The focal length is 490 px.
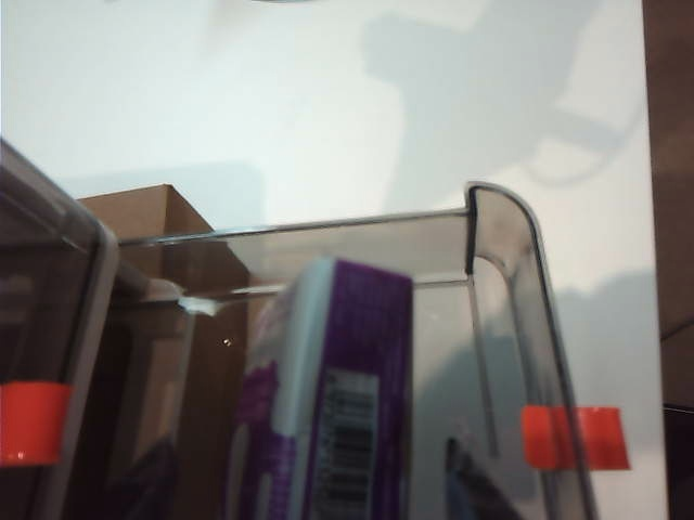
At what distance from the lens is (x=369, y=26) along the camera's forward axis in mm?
364

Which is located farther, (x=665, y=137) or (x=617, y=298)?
(x=665, y=137)

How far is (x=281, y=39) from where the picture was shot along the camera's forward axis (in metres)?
0.375

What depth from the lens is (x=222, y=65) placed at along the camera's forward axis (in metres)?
0.375

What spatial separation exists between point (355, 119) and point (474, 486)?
281 mm

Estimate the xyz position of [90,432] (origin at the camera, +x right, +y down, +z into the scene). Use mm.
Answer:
(-87, 56, 163)

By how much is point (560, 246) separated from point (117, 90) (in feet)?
1.118

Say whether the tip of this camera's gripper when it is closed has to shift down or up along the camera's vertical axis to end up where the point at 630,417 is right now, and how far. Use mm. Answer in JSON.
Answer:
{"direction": "down", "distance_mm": 33}

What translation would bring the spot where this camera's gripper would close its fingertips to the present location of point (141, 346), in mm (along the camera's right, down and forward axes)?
(-72, -6, 91)

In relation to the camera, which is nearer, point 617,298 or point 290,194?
point 617,298

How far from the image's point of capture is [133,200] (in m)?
0.214

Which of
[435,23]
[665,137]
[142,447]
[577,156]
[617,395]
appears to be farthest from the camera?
[665,137]

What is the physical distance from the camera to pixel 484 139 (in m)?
0.304

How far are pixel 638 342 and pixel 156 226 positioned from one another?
22.8 cm

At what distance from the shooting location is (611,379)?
233 millimetres

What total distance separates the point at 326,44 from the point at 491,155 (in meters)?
0.156

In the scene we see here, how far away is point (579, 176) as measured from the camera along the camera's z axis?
28.1cm

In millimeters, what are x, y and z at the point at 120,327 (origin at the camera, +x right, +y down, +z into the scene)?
(-85, 24, 180)

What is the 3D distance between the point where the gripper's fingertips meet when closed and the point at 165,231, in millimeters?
143

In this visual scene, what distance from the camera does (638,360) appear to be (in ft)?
0.769

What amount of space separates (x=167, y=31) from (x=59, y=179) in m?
0.150

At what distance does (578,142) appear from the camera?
291mm

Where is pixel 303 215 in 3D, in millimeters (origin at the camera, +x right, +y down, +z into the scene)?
(-33, -29, 305)

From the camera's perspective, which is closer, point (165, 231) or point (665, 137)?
point (165, 231)

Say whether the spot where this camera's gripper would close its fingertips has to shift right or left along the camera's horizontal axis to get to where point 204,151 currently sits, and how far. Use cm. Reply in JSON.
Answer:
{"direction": "left", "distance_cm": 9.6}

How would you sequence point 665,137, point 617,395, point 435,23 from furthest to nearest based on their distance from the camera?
point 665,137 → point 435,23 → point 617,395

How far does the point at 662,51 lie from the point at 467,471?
4.659ft
